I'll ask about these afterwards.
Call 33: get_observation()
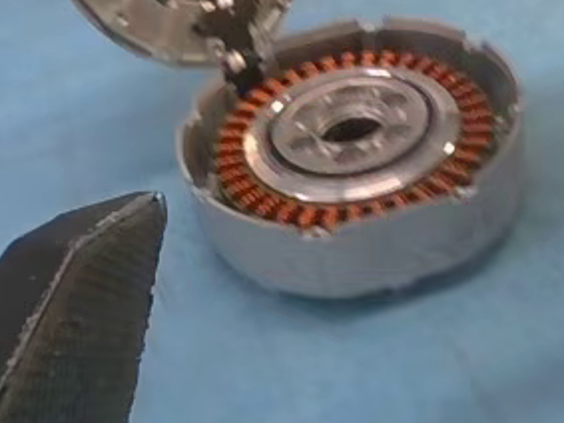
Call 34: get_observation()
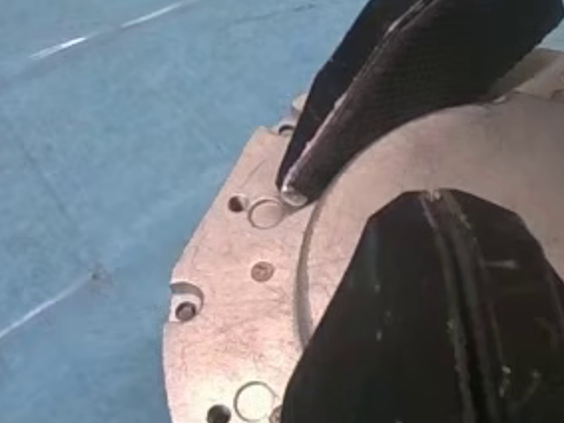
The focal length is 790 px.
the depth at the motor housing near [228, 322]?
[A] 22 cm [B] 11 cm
[B] 11 cm
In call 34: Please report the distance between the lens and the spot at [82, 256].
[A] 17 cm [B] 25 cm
[A] 17 cm
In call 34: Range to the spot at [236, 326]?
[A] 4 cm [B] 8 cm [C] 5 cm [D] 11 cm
[D] 11 cm
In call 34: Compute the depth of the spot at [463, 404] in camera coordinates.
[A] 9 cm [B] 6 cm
[B] 6 cm
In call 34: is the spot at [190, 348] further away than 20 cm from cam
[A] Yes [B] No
[B] No
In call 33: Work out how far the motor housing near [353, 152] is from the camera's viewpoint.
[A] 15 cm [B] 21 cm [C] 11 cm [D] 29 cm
[B] 21 cm
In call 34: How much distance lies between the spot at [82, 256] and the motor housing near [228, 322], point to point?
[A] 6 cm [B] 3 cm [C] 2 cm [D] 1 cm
[A] 6 cm
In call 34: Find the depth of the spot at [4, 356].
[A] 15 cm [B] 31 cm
[A] 15 cm
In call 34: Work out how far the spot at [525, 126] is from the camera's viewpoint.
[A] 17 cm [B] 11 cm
[B] 11 cm
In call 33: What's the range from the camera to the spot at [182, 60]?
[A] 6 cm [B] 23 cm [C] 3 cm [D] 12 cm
[B] 23 cm
